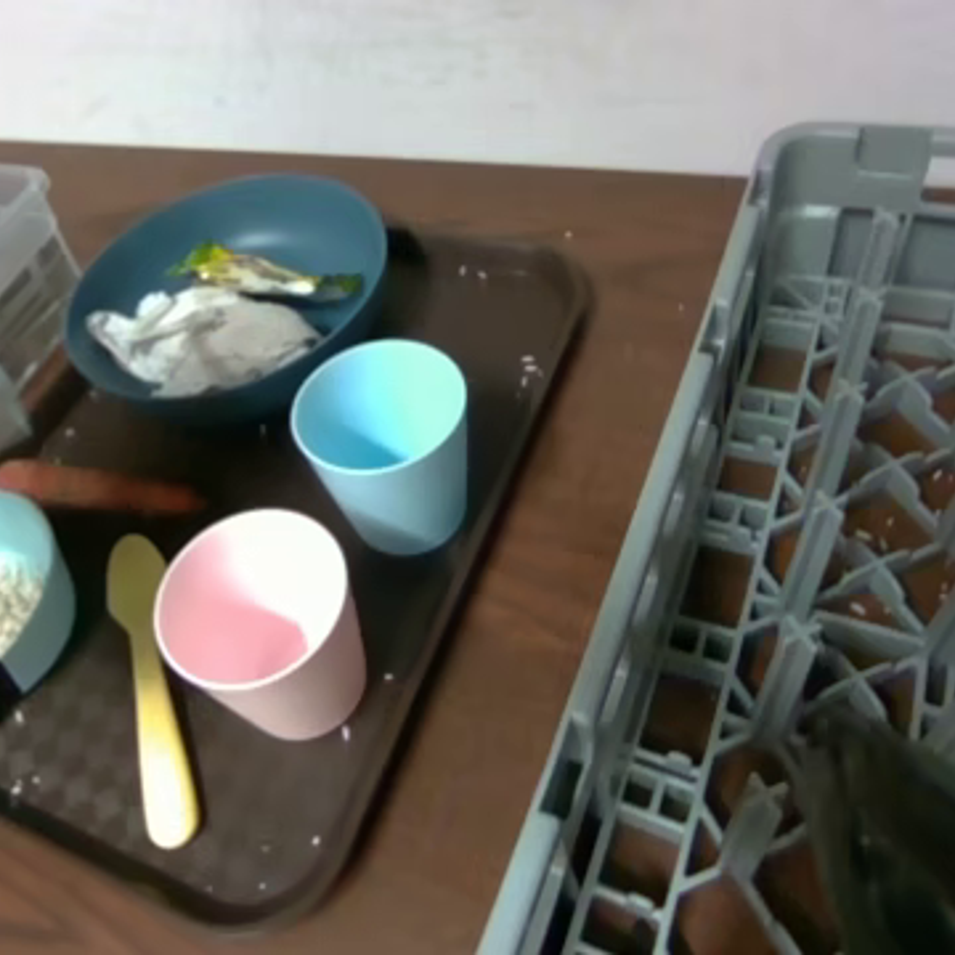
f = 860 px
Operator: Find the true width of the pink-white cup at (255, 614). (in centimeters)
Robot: 7.5 cm
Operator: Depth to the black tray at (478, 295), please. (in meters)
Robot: 0.525 m
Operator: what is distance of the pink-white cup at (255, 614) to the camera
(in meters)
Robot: 0.368 m
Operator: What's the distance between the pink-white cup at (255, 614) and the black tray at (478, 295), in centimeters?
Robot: 25.7 cm
